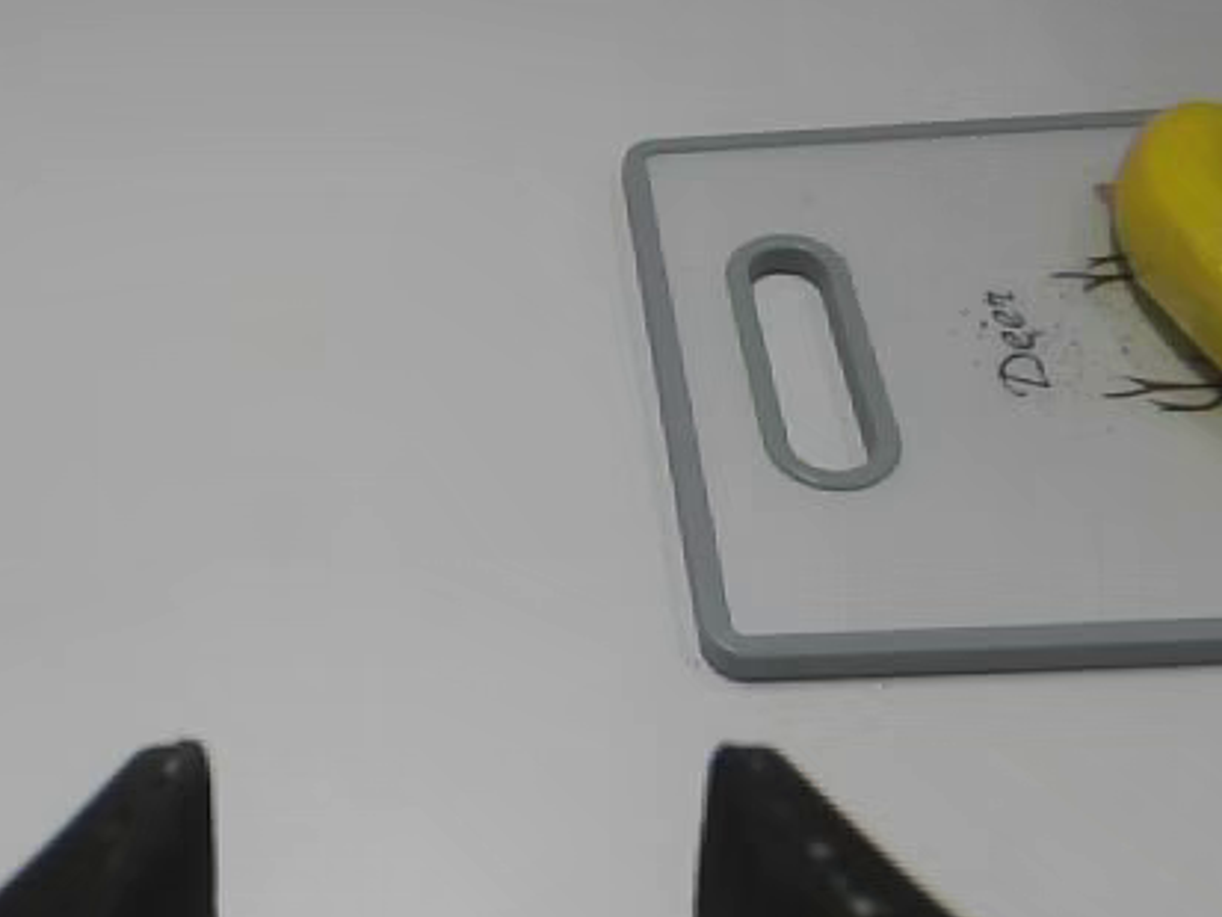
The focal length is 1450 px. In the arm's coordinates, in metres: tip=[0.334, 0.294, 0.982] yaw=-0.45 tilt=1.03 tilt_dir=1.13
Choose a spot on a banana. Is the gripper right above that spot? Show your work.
Banana: at (1211, 261)
Spot straight below the gripper: below the image
Offset right in the image ≈ 0.222 m
Offset up in the image ≈ 0.268 m
Image right, in the arm's axes = (cos(yaw), sin(yaw)) = (cos(-0.45), sin(-0.45)) = (0.900, -0.435)
Image up, in the arm's axes = (-sin(yaw), cos(yaw)) = (0.435, 0.900)
Move = offset right × image right + offset up × image up = 0.222 × (0.900, -0.435) + 0.268 × (0.435, 0.900) = (0.316, 0.145) m
New position = tip + move = (0.334, 0.294) + (0.316, 0.145) = (0.650, 0.439) m
Distance to move = √(0.316² + 0.145²) = 0.348 m
Lined up (within 0.02 m)? 0.348 ≥ 0.02, so no
